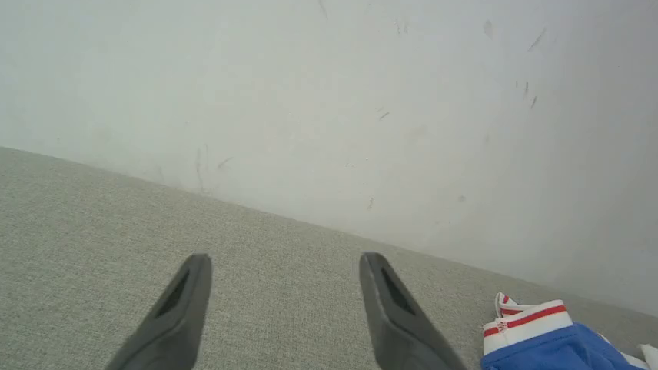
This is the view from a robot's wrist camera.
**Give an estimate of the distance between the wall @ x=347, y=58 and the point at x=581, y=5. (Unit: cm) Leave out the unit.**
27.8

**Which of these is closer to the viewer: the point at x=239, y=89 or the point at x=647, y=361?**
point at x=647, y=361

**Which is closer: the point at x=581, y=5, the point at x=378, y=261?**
point at x=378, y=261

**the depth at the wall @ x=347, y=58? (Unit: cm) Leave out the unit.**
48.9

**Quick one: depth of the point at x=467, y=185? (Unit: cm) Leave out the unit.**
55.8

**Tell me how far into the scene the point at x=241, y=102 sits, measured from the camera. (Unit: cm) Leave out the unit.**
51.0

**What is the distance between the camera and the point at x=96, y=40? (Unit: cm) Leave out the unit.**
47.4

